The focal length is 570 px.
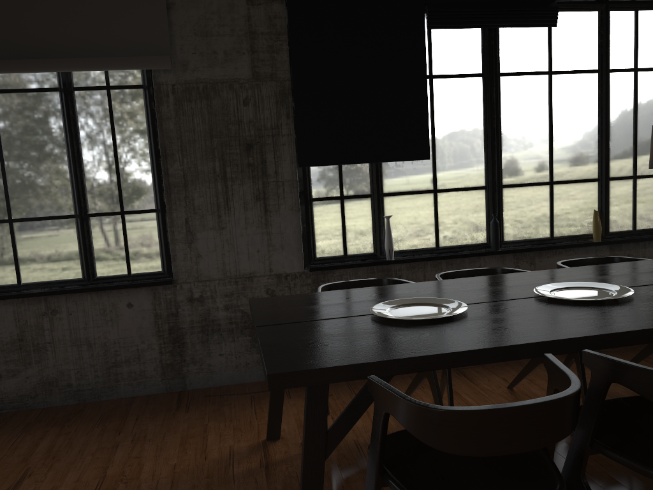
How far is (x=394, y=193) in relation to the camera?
5.22 metres

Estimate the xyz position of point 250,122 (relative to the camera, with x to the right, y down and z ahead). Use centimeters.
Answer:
(-65, -120, 483)

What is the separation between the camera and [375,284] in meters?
4.32

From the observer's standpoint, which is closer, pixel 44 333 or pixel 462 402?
pixel 462 402

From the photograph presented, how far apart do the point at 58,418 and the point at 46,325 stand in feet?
2.54

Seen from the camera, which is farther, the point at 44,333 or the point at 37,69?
the point at 44,333

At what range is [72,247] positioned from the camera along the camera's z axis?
15.7 feet

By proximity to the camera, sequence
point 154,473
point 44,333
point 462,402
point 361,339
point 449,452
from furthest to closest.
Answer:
point 44,333, point 462,402, point 154,473, point 361,339, point 449,452

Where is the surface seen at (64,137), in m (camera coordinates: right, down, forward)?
(-2.17, -1.04, 4.67)

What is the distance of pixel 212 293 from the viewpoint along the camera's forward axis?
16.2 feet

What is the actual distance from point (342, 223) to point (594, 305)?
2.60 metres

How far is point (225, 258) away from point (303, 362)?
9.02ft

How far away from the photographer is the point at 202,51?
4.69 metres

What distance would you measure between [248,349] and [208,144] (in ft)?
6.00

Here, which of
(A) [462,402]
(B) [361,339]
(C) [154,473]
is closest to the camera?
(B) [361,339]

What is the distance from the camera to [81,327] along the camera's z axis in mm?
4787

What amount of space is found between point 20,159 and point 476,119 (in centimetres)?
399

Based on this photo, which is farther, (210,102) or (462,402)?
(210,102)

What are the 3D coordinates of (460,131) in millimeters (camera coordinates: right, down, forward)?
(1252, -1226, 5271)

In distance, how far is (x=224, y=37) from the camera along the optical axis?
15.4ft

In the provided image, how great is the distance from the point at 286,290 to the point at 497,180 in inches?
88.6

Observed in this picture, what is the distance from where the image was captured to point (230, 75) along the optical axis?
475 cm

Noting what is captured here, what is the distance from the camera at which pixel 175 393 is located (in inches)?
195
